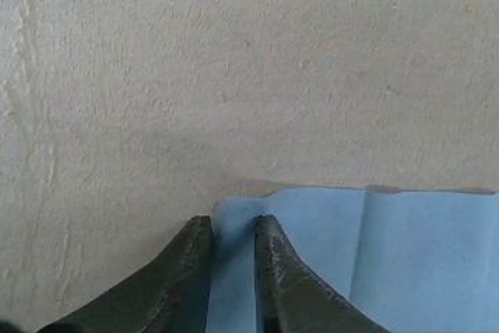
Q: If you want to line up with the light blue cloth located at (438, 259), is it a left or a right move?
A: Right
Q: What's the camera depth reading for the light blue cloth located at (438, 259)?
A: Approximately 6.7 in
